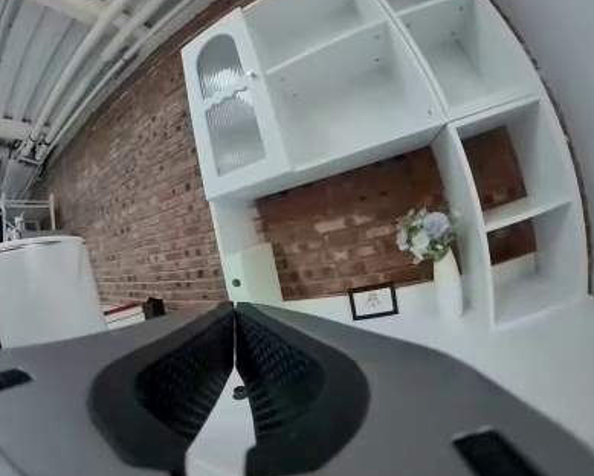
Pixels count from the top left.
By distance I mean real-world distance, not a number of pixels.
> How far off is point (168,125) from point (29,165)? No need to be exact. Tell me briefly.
Roughly 3165 mm.
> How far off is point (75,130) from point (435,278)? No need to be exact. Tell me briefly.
Roughly 3312 mm.
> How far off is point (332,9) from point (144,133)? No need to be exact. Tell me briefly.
Roughly 1385 mm.
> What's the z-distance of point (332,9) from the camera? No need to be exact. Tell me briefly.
689 mm or so.
